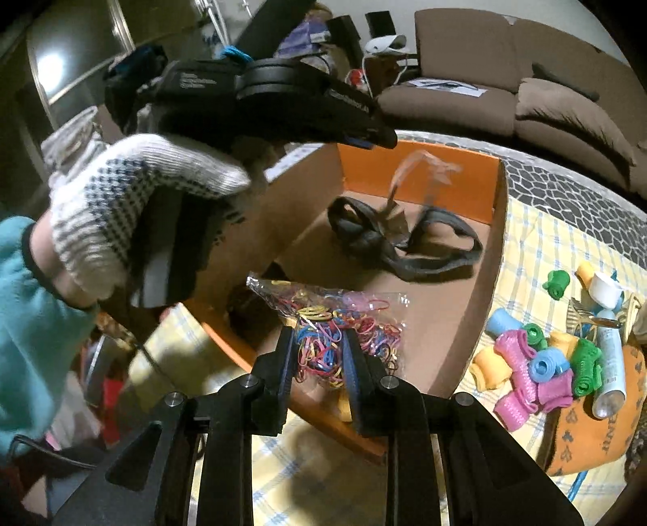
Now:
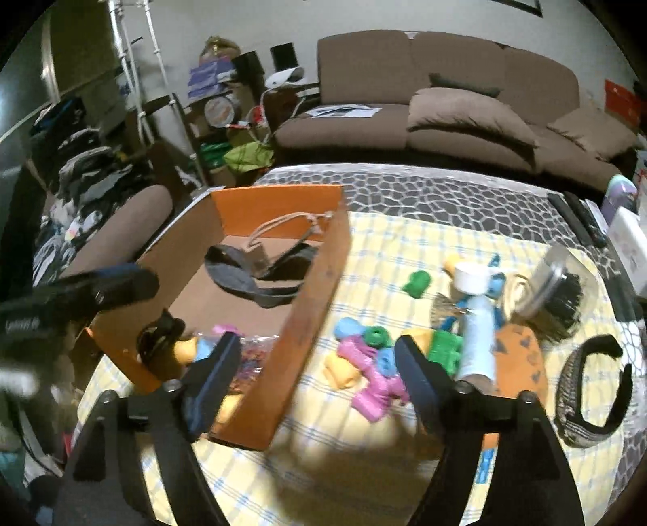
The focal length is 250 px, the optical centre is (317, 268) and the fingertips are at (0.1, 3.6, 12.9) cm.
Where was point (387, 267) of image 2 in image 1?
[530, 259]
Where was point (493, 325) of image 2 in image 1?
[620, 343]
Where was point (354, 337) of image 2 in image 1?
[517, 333]
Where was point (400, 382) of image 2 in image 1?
[550, 390]
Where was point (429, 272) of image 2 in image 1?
[568, 274]
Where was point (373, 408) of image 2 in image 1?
[518, 415]
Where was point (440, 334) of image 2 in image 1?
[586, 343]
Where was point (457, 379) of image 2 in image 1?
[601, 394]
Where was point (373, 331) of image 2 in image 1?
[530, 329]
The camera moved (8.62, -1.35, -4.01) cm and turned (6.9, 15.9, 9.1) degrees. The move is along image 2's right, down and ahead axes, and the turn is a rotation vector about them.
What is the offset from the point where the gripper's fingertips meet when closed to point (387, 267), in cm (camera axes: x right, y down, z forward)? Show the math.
In image 1: (530, 259)
Lens distortion: too large to triangulate
Depth by eye ≈ 31.2 cm
Right of the camera ≈ 9.0 cm
Down from the camera ≈ -0.2 cm
Offset = (right, down, depth) − fingertips = (9.0, -0.2, 31.2) − (0.1, 3.6, 12.9) = (8.9, -3.8, 18.3) cm
Between the fingers? no
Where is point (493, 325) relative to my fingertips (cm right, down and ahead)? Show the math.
In image 1: (620, 343)
Lens distortion: too large to triangulate
Depth by eye ≈ 18.6 cm
Right of the camera ≈ 16.5 cm
Down from the camera ≈ 5.3 cm
Offset = (right, down, depth) − fingertips = (16.5, 5.3, 18.6) − (0.1, 3.6, 12.9) = (16.4, 1.7, 5.7) cm
Between the fingers? no
